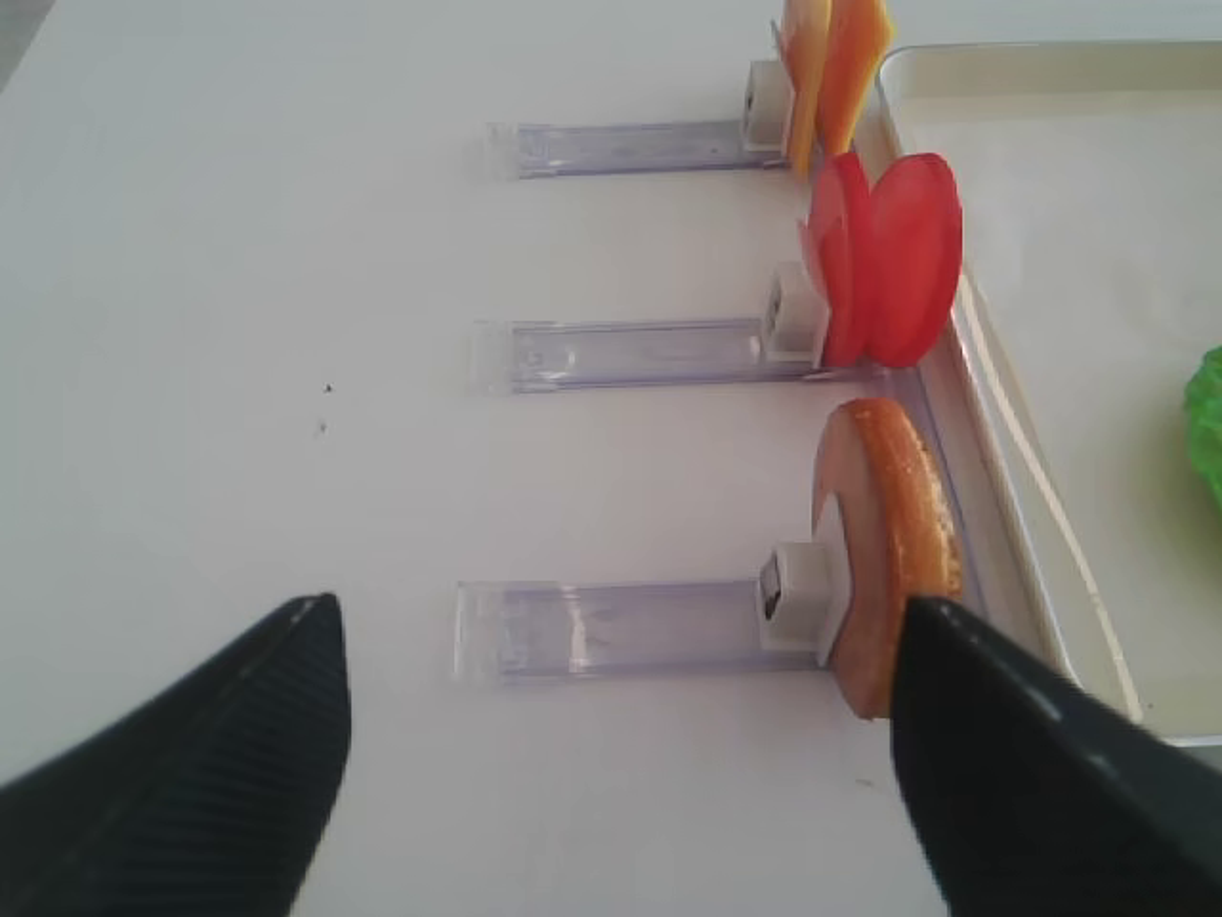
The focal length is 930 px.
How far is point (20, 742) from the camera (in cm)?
30.9
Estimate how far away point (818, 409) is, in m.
0.384
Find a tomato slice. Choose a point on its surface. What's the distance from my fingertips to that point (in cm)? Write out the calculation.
Where the fingertips would meet: pixel (621, 633), depth: about 12.1 cm
Tomato slice: pixel (913, 201), depth: about 34.9 cm
Ahead = object depth - fingertip depth = 34.9 - 12.1 = 22.8 cm
Right of the fingertips: about 11.0 cm
Down from the fingertips: about -10.8 cm
Straight-line distance = sqrt(ahead^2 + right^2 + down^2) = sqrt(22.8^2 + 11.0^2 + (-10.8)^2) = 27.5 cm
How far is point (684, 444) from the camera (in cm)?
37.5
